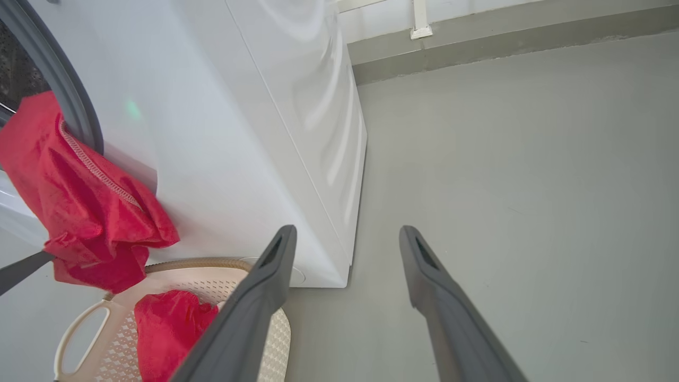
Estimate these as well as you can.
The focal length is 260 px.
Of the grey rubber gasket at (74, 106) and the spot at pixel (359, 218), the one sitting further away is the spot at pixel (359, 218).
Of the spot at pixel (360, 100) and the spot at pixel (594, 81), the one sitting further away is the spot at pixel (360, 100).
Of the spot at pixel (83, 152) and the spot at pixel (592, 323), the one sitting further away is the spot at pixel (592, 323).
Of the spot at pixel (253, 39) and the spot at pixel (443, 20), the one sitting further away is the spot at pixel (443, 20).
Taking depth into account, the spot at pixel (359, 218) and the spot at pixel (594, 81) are 647 millimeters apart.
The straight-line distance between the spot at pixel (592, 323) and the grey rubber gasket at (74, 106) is 605 millimeters.
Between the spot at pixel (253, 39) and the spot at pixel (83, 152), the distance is 199 millimeters.
